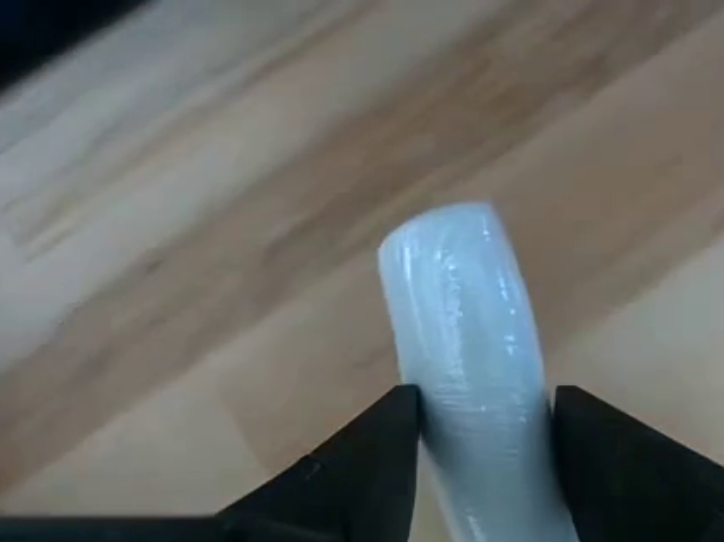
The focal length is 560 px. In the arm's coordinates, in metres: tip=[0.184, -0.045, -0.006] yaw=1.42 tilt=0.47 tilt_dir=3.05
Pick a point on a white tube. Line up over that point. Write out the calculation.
White tube: pixel (466, 319)
Going straight down, the gripper lands at: (490, 411)
Offset right in the picture ≈ -0.005 m
Offset up in the picture ≈ 0.018 m
Picture right, in the arm's axes = (cos(yaw), sin(yaw)) = (cos(1.42), sin(1.42)) = (0.150, 0.989)
Picture up, in the arm's axes = (-sin(yaw), cos(yaw)) = (-0.989, 0.150)
Move = offset right × picture right + offset up × picture up = -0.005 × (0.150, 0.989) + 0.018 × (-0.989, 0.150) = (-0.019, -0.002) m
Target = tip + move = (0.184, -0.045) + (-0.019, -0.002) = (0.165, -0.047) m
Length of the move = √((-0.019)² + (-0.002)²) = 0.019 m
Lined up already (within 0.02 m)? 0.019 < 0.02, so yes
